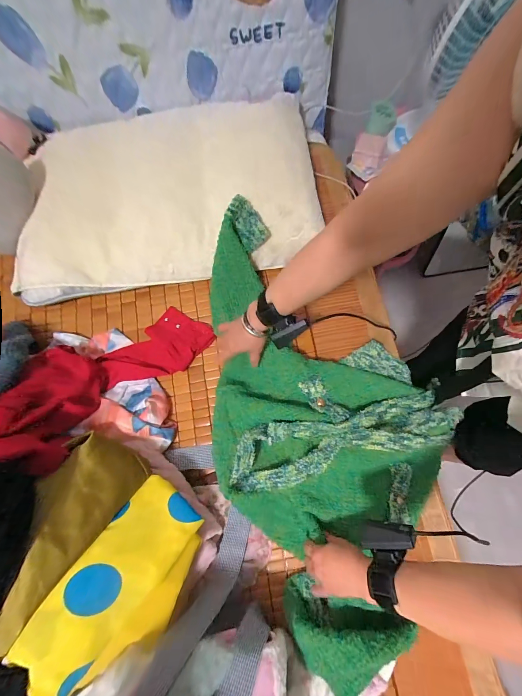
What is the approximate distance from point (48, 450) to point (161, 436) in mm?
172

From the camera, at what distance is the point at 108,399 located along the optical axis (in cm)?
58.8

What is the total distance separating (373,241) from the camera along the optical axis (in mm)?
313

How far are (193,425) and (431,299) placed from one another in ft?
3.54

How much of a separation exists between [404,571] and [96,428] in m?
0.55

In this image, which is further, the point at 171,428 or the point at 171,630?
the point at 171,428

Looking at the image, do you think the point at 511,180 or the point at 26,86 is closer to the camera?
the point at 511,180

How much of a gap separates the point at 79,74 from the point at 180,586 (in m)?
1.00

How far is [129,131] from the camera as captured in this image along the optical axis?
68.3 centimetres

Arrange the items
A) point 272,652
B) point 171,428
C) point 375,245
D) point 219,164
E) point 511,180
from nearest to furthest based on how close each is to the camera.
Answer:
point 511,180, point 375,245, point 272,652, point 171,428, point 219,164

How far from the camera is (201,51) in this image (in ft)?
2.13

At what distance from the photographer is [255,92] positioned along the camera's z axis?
0.71 metres

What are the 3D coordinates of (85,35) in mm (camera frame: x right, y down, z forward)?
(-330, -593, 616)

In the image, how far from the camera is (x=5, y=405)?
0.49 meters

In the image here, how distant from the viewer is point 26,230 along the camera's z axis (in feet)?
2.11

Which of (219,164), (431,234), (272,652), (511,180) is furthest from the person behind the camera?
(219,164)

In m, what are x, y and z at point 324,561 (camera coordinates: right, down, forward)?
(0.094, 0.315, 0.378)

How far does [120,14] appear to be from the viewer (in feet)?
2.04

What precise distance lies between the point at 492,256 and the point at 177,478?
1.861ft

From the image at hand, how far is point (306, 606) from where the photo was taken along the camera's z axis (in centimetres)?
42.3

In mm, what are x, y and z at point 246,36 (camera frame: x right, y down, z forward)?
(-24, -636, 637)

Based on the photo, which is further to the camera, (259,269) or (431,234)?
(259,269)

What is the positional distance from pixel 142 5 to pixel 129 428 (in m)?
0.80
